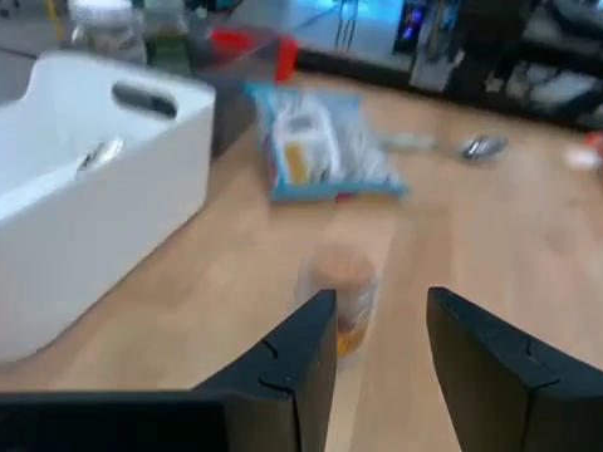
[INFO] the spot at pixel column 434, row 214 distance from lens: 34.0 centimeters.
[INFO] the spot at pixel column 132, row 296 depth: 24.4 centimeters.
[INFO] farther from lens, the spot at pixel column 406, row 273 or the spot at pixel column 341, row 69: The spot at pixel column 341, row 69.
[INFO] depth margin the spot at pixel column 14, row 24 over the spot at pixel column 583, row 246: 310.1 centimeters.
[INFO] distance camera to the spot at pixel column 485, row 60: 54.7 centimeters.
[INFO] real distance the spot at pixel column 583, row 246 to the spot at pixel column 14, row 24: 428.1 centimeters.
